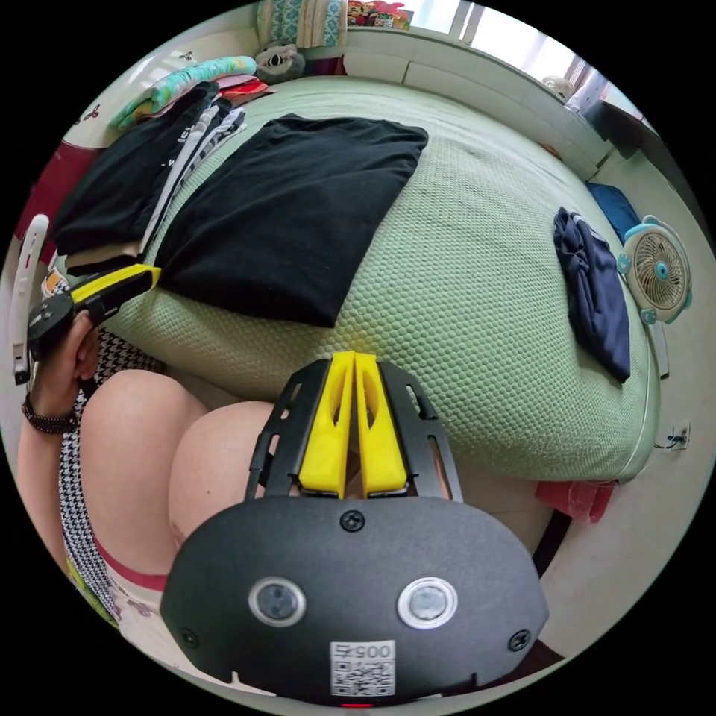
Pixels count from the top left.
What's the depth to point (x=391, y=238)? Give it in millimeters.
Roughly 206mm.

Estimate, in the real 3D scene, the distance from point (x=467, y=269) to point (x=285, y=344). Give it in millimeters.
It comes to 209mm.

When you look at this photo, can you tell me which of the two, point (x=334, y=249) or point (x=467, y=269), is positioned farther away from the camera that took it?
That would be point (x=467, y=269).

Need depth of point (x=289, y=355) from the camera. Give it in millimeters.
I'd estimate 181mm.

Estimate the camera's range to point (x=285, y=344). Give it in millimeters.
It's 180mm away.

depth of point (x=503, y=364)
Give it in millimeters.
Roughly 185mm from the viewpoint.

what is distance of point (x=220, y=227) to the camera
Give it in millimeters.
I'd estimate 160mm.

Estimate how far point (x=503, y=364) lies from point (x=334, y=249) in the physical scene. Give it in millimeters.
Best guess: 199mm.

